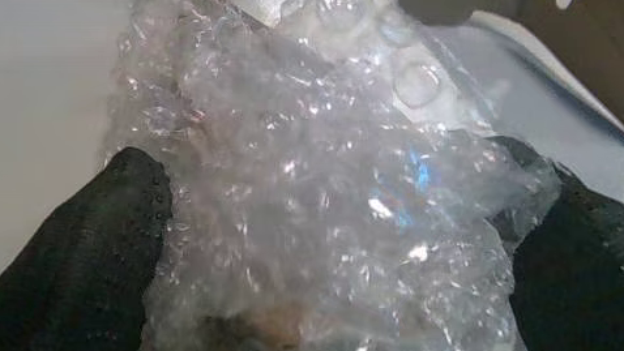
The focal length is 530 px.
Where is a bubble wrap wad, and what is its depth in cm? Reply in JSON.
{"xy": [328, 307], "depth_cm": 6.9}
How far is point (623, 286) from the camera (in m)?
0.066
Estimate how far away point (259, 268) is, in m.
0.073
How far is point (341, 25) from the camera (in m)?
0.092
